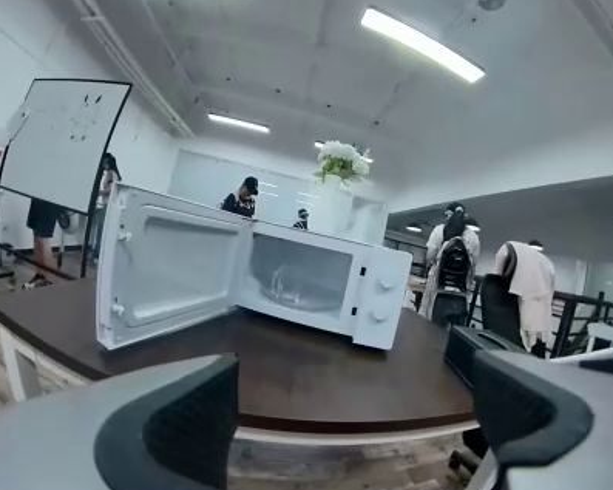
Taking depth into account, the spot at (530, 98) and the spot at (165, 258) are 12.9 ft apart.
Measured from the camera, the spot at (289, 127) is 17.5 ft away.
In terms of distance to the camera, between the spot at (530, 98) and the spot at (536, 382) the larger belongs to the spot at (530, 98).
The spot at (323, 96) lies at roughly 13.9 ft from the camera.
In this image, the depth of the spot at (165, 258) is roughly 1.3 ft.
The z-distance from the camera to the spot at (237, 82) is 14.3 ft.
